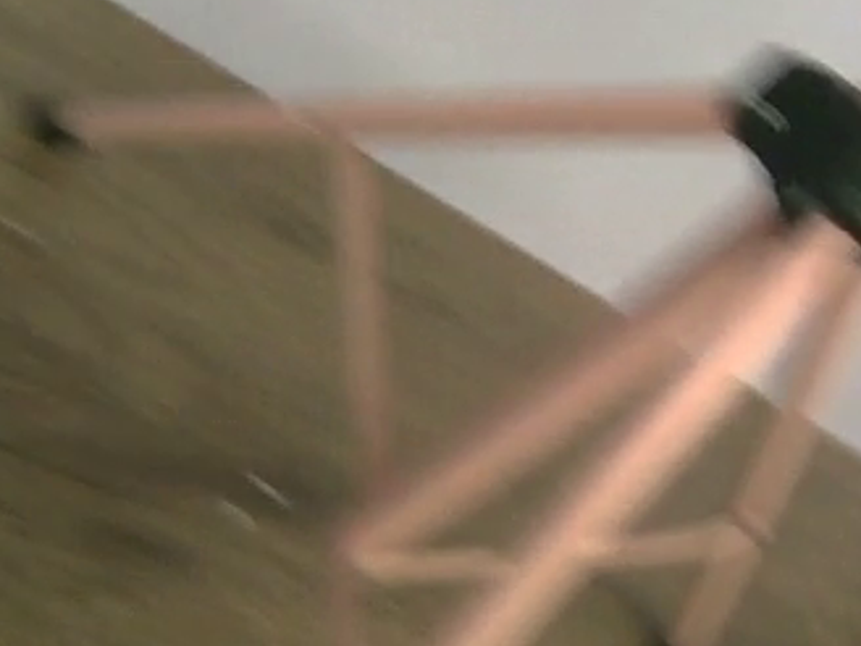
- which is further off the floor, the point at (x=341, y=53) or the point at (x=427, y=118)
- It's the point at (x=427, y=118).
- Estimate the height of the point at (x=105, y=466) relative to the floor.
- It's 0 mm up.
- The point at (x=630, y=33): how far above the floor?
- Its height is 147 mm.
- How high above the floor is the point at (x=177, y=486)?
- It's 0 mm up.
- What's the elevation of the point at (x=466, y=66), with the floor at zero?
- Its height is 78 mm.
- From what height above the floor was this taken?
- It's 316 mm up.
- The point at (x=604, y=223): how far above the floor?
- It's 45 mm up.
